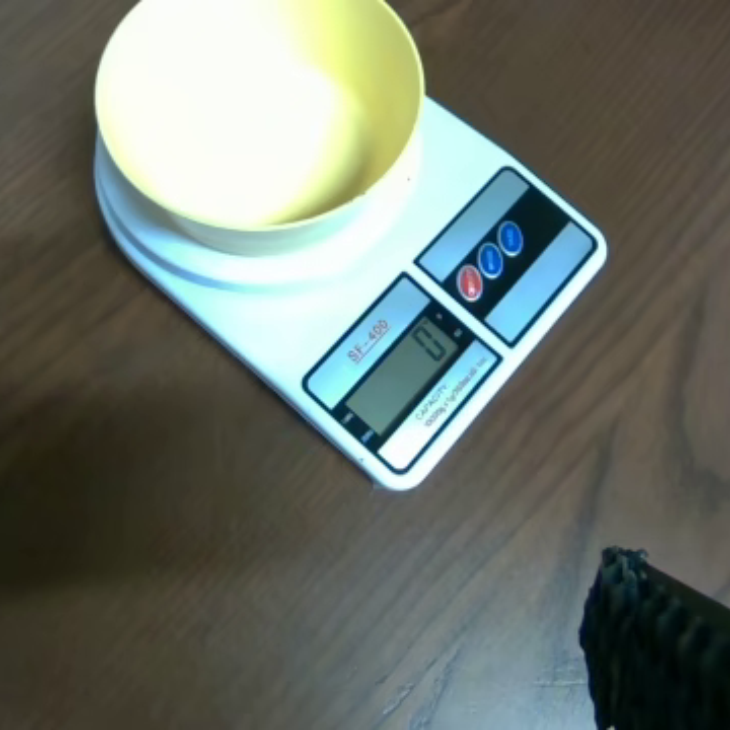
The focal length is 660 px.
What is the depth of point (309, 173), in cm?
27.4
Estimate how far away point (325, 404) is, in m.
0.263
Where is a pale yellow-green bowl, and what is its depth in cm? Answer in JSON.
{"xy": [260, 102], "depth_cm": 28.2}
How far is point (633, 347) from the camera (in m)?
0.291
